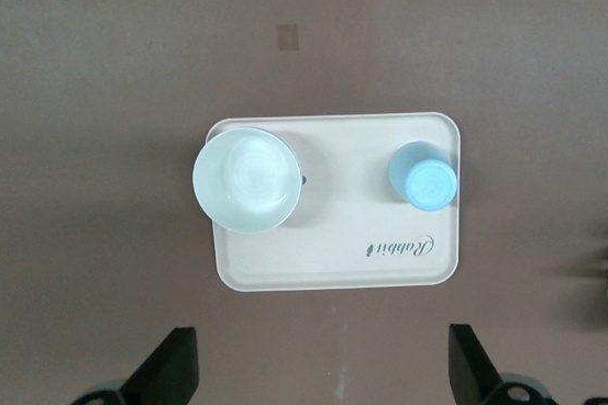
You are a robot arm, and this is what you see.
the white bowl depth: 51 cm.
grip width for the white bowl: 12 cm.
